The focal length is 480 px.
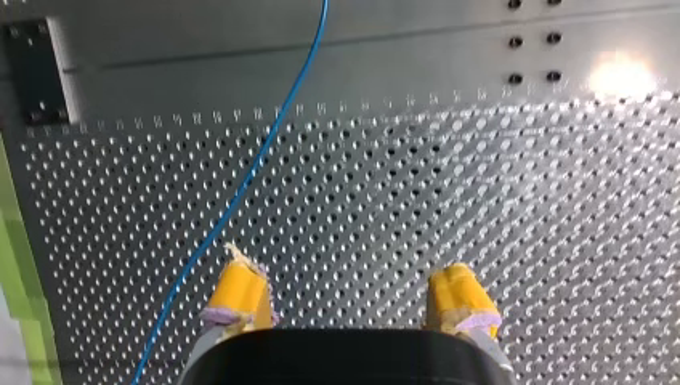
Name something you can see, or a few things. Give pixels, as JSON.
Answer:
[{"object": "blue cable", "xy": [263, 149]}]

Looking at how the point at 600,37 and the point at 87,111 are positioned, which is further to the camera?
the point at 87,111

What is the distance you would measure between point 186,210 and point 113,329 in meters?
0.172

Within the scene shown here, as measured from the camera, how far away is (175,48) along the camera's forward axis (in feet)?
1.446

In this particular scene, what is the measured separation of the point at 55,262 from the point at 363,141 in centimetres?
35.9

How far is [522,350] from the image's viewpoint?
46.6 cm

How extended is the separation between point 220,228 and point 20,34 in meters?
0.261

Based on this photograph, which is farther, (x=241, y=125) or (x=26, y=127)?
(x=26, y=127)

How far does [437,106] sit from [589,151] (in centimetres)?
13.3

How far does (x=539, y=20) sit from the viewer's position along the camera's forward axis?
388 mm

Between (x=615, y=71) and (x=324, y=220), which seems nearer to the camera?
(x=615, y=71)

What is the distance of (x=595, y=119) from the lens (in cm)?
40.2

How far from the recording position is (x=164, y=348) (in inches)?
20.95

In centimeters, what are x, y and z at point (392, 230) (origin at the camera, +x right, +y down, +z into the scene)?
(4.7, 2.3, 45.4)

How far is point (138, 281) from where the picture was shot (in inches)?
20.16

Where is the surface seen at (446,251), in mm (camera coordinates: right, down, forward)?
(98, 42, 451)

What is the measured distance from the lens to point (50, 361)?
560 millimetres

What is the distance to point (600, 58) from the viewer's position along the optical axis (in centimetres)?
38.9
